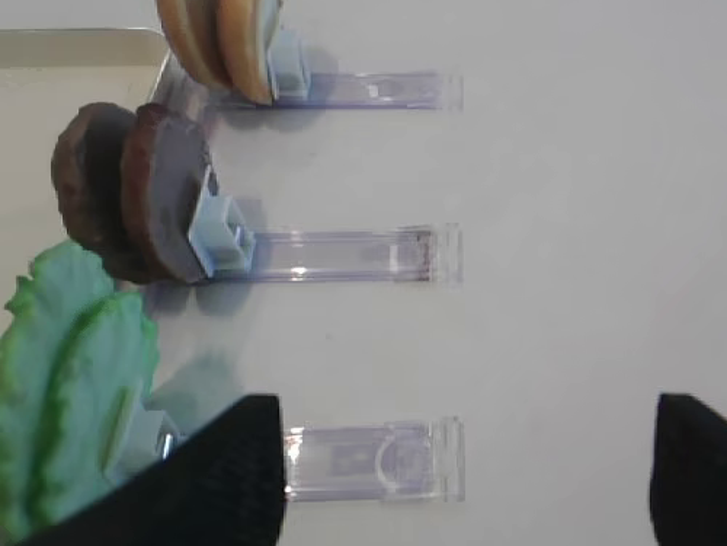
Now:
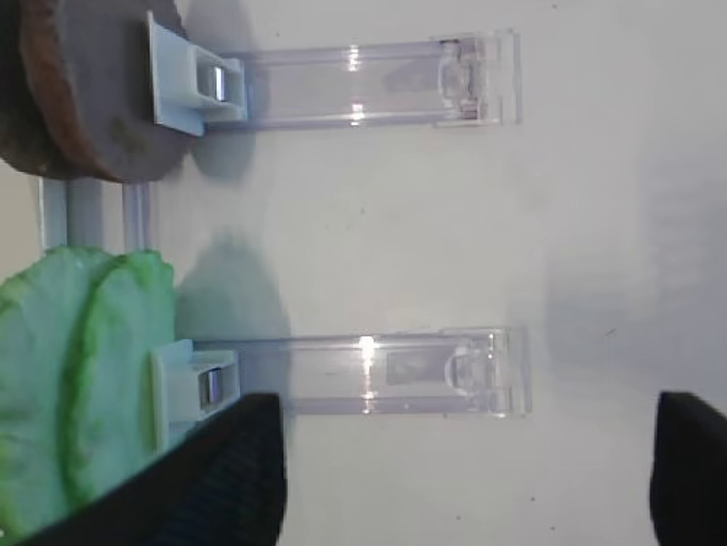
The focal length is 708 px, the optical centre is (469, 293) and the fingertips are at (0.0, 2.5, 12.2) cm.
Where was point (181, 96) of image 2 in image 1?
[211, 226]
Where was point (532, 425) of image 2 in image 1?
[466, 512]
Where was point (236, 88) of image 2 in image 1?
[247, 246]
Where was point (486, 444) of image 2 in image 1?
[418, 531]
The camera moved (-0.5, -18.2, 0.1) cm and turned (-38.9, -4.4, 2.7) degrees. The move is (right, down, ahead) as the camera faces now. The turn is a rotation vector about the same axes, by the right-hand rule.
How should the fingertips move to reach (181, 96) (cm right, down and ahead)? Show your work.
Match in image 1: (211, 226)
Lens distortion: small
With the camera's turn undone = (211, 226) rotated by (38.9, 4.4, -2.7) degrees = (172, -366)
Disparity in y = -366 - 96 = -462 px
Pixels from centre = -366 - 293 = -659 px
Depth = (focal length * move down - pixels from centre * move ahead) / disparity = (708 * (-18.2) - (-659) * 0.1) / (-462) = (-12885.6 - (-65.9)) / (-462) = -12819.7 / (-462) = 27.7 cm
Right of the camera = (x - centre x) * depth / focal length = (181 - 469) * 27.7 / 708 = -11.3 cm
Down from the camera = (y - centre y) * depth / focal length = (96 - 293) * 27.7 / 708 = -7.7 cm
Offset = (right, down, depth) - fingertips = (-11.3, -7.7, 27.7) - (0.0, 2.5, 12.2) = (-11.3, -10.2, 15.5) cm
Is that point where the fingertips would close? no
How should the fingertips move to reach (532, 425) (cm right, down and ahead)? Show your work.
Match in image 1: (466, 512)
Lens distortion: small
With the camera's turn undone = (466, 512) rotated by (38.9, 4.4, -2.7) degrees = (522, 9)
Disparity in y = 9 - 425 = -416 px
Pixels from centre = 9 - 293 = -284 px
Depth = (focal length * move down - pixels from centre * move ahead) / disparity = (708 * (-18.2) - (-284) * 0.1) / (-416) = (-12885.6 - (-28.4)) / (-416) = -12857.2 / (-416) = 30.9 cm
Right of the camera = (x - centre x) * depth / focal length = (532 - 469) * 30.9 / 708 = 2.7 cm
Down from the camera = (y - centre y) * depth / focal length = (425 - 293) * 30.9 / 708 = 5.8 cm
Offset = (right, down, depth) - fingertips = (2.7, 5.8, 30.9) - (0.0, 2.5, 12.2) = (2.7, 3.3, 18.7) cm
Is that point where the fingertips would close? no
